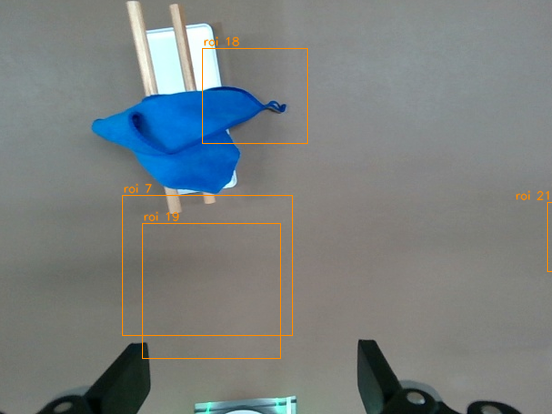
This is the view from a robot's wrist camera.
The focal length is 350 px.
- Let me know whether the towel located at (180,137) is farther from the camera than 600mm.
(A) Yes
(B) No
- B
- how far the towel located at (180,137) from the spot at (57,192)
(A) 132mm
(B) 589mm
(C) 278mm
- C
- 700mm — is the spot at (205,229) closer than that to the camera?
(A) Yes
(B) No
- A
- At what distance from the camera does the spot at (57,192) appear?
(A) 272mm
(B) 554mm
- B
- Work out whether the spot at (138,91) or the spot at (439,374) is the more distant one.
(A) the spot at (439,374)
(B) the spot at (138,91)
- A
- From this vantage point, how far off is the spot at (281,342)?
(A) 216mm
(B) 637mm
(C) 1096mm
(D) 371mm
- B
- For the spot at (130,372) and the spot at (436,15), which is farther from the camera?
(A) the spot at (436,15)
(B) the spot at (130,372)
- A
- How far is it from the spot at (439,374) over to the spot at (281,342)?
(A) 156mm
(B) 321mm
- B
